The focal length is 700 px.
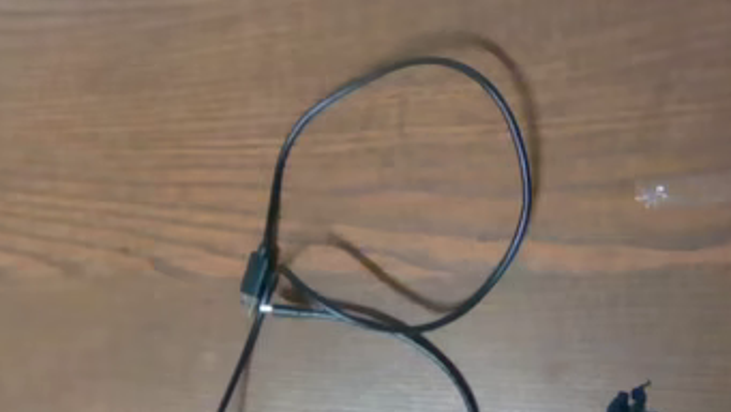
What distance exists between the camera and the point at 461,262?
40.9 centimetres

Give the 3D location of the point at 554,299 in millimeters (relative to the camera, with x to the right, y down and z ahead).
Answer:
(102, 52, 392)

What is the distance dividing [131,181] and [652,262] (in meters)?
0.337

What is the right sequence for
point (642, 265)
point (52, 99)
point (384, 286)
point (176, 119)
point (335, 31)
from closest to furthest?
1. point (642, 265)
2. point (384, 286)
3. point (335, 31)
4. point (176, 119)
5. point (52, 99)

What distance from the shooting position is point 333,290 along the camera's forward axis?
431 mm

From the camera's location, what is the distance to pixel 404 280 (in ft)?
1.374

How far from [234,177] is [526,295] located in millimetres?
199

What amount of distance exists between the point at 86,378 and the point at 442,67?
326 mm

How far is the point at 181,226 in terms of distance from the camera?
0.470 metres

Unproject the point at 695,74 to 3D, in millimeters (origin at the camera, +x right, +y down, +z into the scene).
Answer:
(169, -68, 385)

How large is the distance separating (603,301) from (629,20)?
5.98 inches

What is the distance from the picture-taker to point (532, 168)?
1.326 ft

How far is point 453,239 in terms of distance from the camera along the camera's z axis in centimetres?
41.3

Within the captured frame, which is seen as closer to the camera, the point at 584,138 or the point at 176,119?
the point at 584,138

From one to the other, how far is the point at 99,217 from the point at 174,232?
67 mm

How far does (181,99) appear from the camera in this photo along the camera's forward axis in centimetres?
48.1

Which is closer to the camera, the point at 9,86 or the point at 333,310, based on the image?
the point at 333,310

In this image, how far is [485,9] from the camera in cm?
42.3

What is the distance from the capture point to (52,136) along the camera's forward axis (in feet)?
1.686

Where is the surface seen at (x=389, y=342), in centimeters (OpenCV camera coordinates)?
(1.3, 8.2, 41.7)

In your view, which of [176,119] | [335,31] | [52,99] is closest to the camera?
[335,31]

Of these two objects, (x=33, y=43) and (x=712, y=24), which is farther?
(x=33, y=43)

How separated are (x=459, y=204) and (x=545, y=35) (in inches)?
4.17
